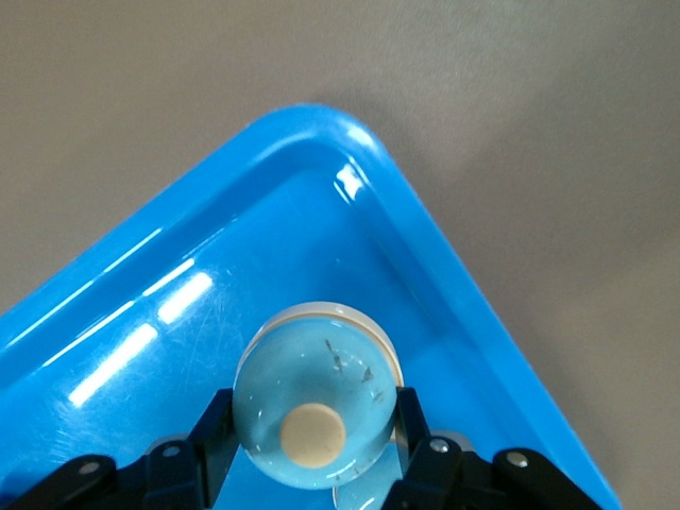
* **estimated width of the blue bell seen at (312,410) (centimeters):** 5.4
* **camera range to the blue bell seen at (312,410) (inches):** 4.9
